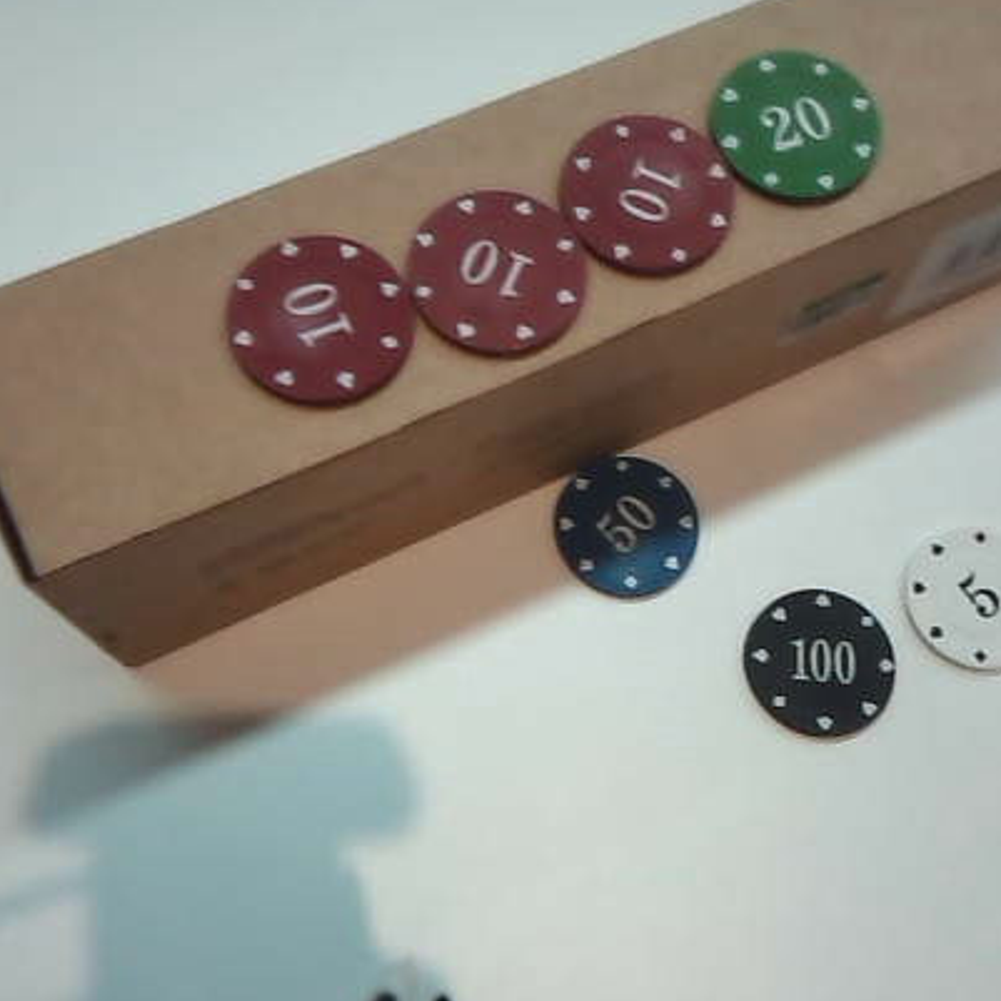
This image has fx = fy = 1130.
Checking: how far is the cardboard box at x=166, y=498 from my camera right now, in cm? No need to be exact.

Approximately 23 centimeters.

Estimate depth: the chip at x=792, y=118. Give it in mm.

Approximately 257 millimeters.

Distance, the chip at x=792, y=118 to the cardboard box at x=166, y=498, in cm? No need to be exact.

Approximately 16 centimeters.

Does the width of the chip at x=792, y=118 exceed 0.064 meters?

No.

